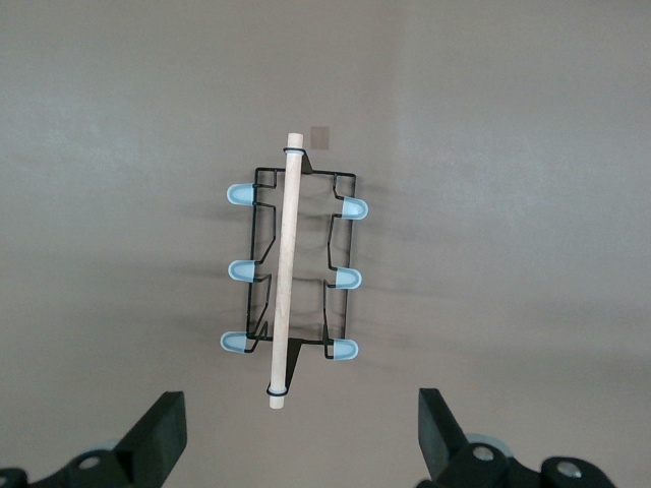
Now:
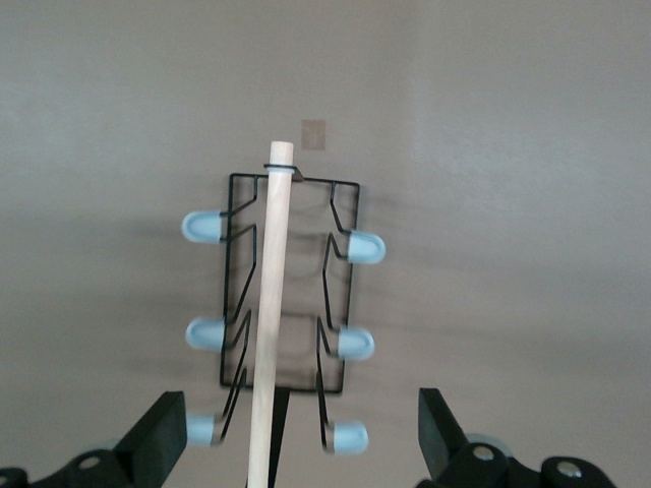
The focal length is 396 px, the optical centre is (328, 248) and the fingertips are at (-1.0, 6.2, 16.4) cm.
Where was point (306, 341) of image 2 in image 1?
[315, 301]
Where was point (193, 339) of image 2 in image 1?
[232, 276]
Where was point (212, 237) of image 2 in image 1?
[247, 201]
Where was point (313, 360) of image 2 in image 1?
[321, 316]
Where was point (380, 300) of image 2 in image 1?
[374, 268]
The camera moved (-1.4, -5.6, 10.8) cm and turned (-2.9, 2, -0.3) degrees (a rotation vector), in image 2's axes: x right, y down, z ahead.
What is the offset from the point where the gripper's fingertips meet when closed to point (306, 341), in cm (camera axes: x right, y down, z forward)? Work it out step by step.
In image 1: (315, 301)
Lens distortion: small
Without the rotation = (315, 301) rotated by (2.9, -2, 0.3) degrees = (301, 281)
Disparity in y = 281 − 341 = -60 px
Pixels from centre = 281 − 248 = 33 px
Depth = (focal length × move down − pixels from centre × move ahead) ÷ disparity = (396 × (-5.6) − 33 × 10.8) ÷ (-60) = (-2217.6 − 356.4) ÷ (-60) = -2574 ÷ (-60) = 42.9 cm
Right of the camera = (x − centre x) × depth ÷ focal length = (306 − 328) × 42.9 ÷ 396 = -2.4 cm
Down from the camera = (y − centre y) × depth ÷ focal length = (341 − 248) × 42.9 ÷ 396 = 10.1 cm
Offset = (right, down, depth) − fingertips = (-2.4, 10.1, 42.9) − (-1.0, 6.2, 16.4) = (-1.4, 3.9, 26.5) cm
Is that point where the fingertips would close? no
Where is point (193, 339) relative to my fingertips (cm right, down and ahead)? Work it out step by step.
In image 1: (232, 276)
Lens distortion: small
Without the rotation = (232, 276) rotated by (2.9, -2, 0.3) degrees = (217, 256)
Disparity in y = 256 − 339 = -83 px
Pixels from centre = 256 − 248 = 8 px
Depth = (focal length × move down − pixels from centre × move ahead) ÷ disparity = (396 × (-5.6) − 8 × 10.8) ÷ (-83) = (-2217.6 − 86.4) ÷ (-83) = -2304 ÷ (-83) = 27.8 cm
Right of the camera = (x − centre x) × depth ÷ focal length = (193 − 328) × 27.8 ÷ 396 = -9.5 cm
Down from the camera = (y − centre y) × depth ÷ focal length = (339 − 248) × 27.8 ÷ 396 = 6.4 cm
Offset = (right, down, depth) − fingertips = (-9.5, 6.4, 27.8) − (-1.0, 6.2, 16.4) = (-8.5, 0.2, 11.4) cm
Is that point where the fingertips would close? no
